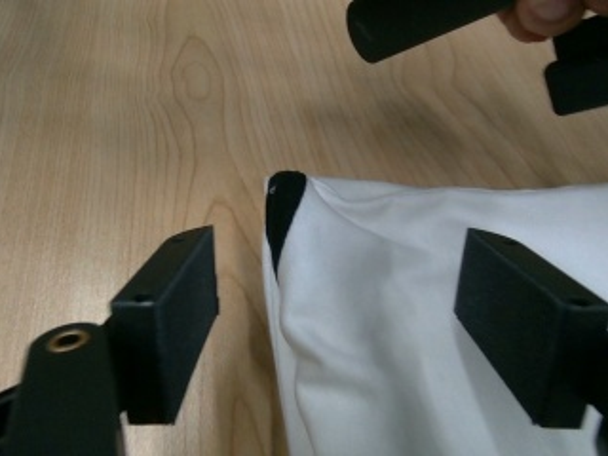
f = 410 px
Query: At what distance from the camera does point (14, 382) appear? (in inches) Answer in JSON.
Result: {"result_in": 4.4}
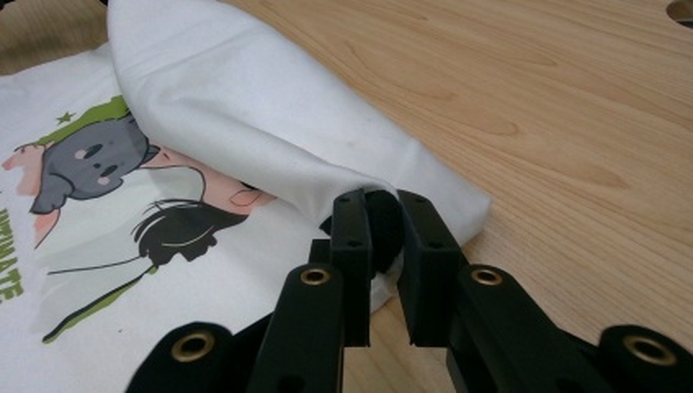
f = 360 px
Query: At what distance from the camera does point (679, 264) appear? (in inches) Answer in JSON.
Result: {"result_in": 5.0}
